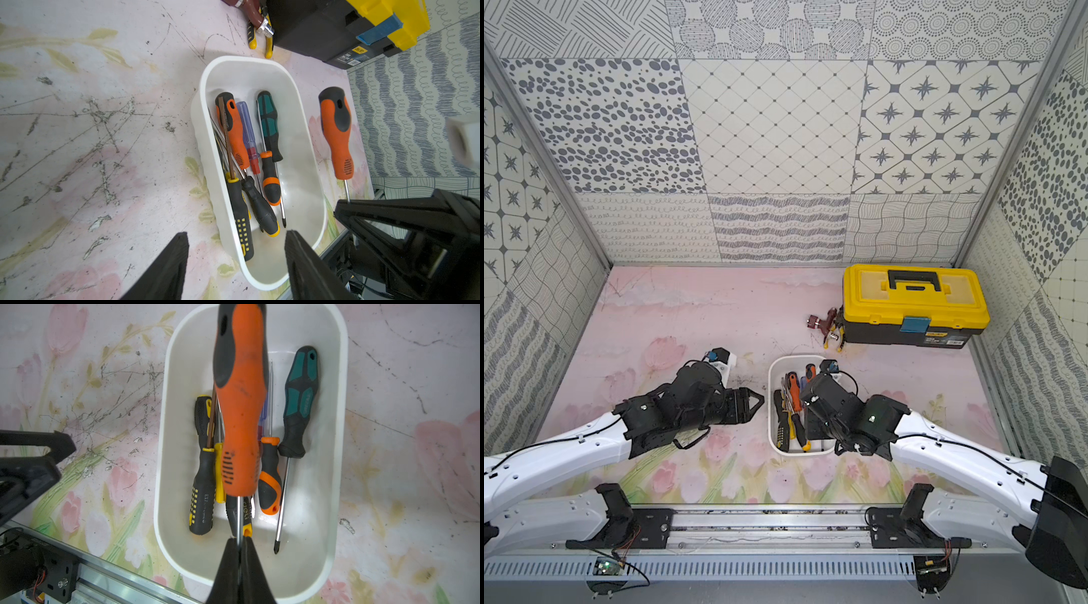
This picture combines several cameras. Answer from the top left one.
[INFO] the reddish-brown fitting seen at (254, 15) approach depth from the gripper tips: 28 centimeters
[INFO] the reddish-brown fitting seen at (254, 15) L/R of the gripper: right
